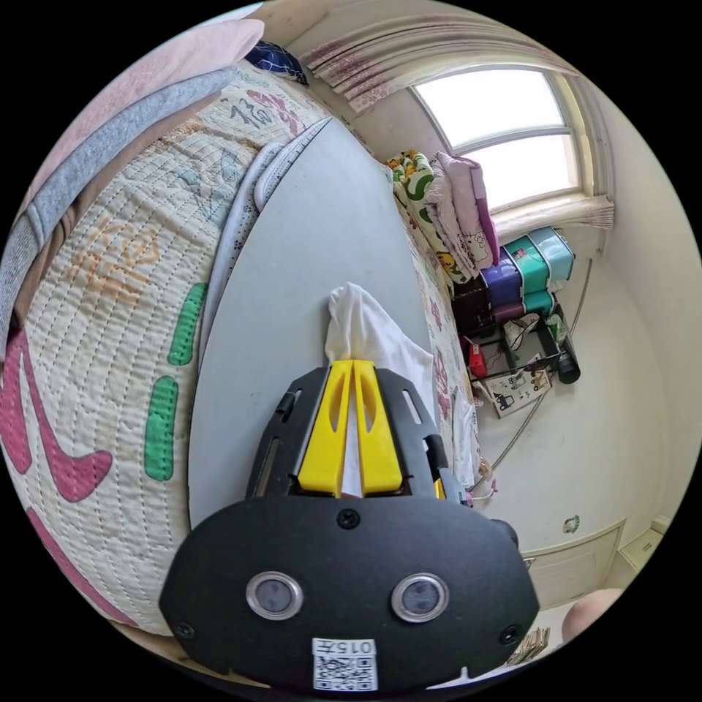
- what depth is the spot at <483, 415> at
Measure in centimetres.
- 196.2 cm
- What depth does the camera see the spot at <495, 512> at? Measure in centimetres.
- 147.8 cm
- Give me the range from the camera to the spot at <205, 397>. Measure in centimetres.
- 9.6 cm
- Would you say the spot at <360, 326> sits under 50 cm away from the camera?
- yes
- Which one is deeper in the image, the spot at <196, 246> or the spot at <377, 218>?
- the spot at <377, 218>
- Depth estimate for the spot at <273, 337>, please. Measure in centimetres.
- 14.5 cm
